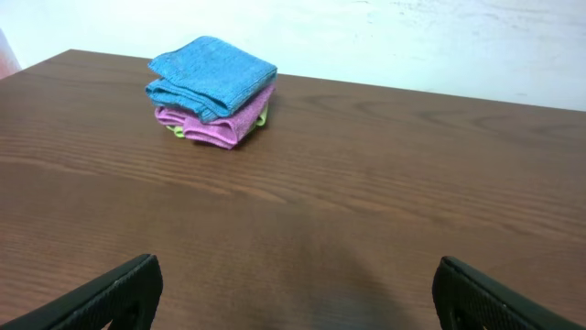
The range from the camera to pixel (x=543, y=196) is 0.368 metres.
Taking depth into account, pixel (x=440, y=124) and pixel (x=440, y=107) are 0.063 metres apart.
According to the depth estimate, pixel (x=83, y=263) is 0.254 metres from the camera.
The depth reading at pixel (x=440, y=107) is 0.539 metres.
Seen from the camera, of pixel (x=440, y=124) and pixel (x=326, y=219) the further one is pixel (x=440, y=124).
